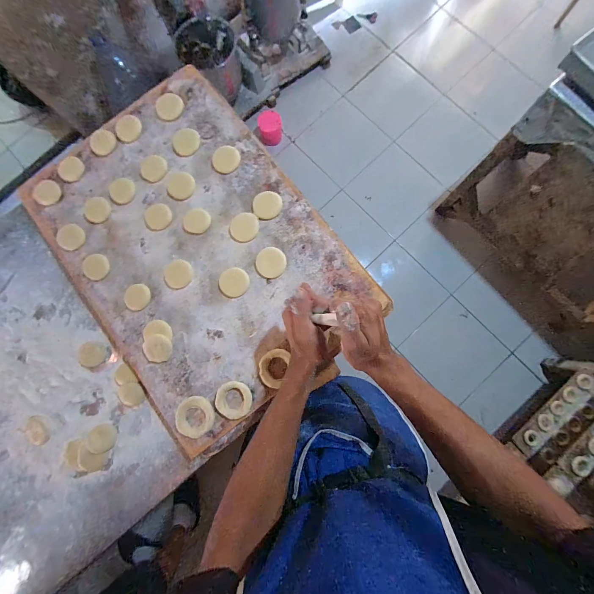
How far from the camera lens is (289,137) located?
5.068 ft

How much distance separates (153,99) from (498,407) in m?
1.65

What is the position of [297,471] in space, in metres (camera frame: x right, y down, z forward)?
(0.001, 0.244, 0.378)

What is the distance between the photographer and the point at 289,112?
1.60 m

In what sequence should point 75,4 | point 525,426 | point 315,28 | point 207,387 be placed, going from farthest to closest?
1. point 315,28
2. point 75,4
3. point 525,426
4. point 207,387

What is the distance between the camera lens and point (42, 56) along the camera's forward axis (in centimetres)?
129.2

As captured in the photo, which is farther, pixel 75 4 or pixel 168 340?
pixel 75 4

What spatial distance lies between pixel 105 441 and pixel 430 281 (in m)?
1.40

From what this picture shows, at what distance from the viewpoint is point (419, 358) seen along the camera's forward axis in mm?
1367

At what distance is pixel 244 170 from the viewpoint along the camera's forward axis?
500 mm

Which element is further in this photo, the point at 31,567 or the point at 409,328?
the point at 409,328

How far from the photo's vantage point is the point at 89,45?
1329 mm

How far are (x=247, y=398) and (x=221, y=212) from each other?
33.3 cm

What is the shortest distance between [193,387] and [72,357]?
0.26 metres

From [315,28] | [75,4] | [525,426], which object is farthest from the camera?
[315,28]

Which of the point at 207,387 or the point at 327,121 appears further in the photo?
the point at 327,121

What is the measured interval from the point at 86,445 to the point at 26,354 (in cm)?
21.4

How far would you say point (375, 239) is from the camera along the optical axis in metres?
1.42

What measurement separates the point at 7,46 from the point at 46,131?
1.913ft

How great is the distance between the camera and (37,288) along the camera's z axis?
0.53 m

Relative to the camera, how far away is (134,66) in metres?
1.42

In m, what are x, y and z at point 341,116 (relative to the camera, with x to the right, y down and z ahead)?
(0.262, -1.070, 1.597)

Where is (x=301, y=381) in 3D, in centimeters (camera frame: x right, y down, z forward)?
(0.6, 10.9, 34.8)
